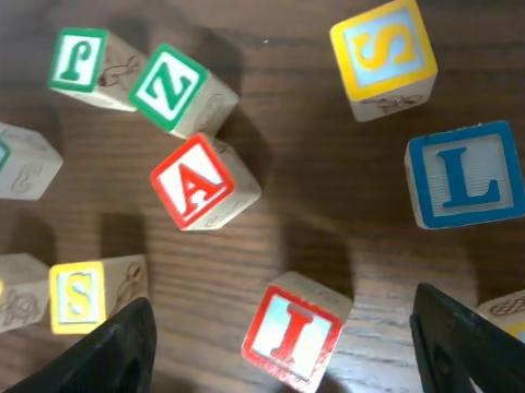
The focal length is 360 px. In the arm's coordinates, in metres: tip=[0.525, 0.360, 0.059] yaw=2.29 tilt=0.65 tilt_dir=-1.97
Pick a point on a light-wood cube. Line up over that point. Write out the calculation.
Light-wood cube: pixel (303, 311)
Spot straight below the gripper: (301, 307)
Error right in the picture ≈ 0.001 m
Error up in the picture ≈ -0.001 m
Picture right, in the arm's axes = (cos(yaw), sin(yaw)) = (cos(2.29), sin(2.29)) = (-0.659, 0.752)
Picture up, in the arm's axes = (-sin(yaw), cos(yaw)) = (-0.752, -0.659)
Move = error right · picture right + error up · picture up = 0.001 · (-0.659, 0.752) + (-0.001) · (-0.752, -0.659) = (0.000, 0.001) m
Target = tip + move = (0.525, 0.360) + (0.000, 0.001) = (0.525, 0.361) m
Length of the move = √(0.000² + 0.001²) = 0.001 m
Lined up to begin with (within 0.02 m)? 0.001 < 0.02, so yes
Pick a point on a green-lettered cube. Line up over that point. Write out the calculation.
Green-lettered cube: pixel (182, 96)
Spot straight below the gripper: (301, 307)
Error right in the picture ≈ -0.048 m
Error up in the picture ≈ 0.082 m
Picture right, in the arm's axes = (cos(yaw), sin(yaw)) = (cos(2.29), sin(2.29)) = (-0.659, 0.752)
Picture up, in the arm's axes = (-sin(yaw), cos(yaw)) = (-0.752, -0.659)
Move = error right · picture right + error up · picture up = -0.048 · (-0.659, 0.752) + 0.082 · (-0.752, -0.659) = (-0.030, -0.090) m
Target = tip + move = (0.525, 0.360) + (-0.030, -0.090) = (0.495, 0.270) m
Length of the move = √((-0.030)² + (-0.090)²) = 0.095 m
Lined up to begin with (within 0.02 m)? 0.095 ≥ 0.02, so no
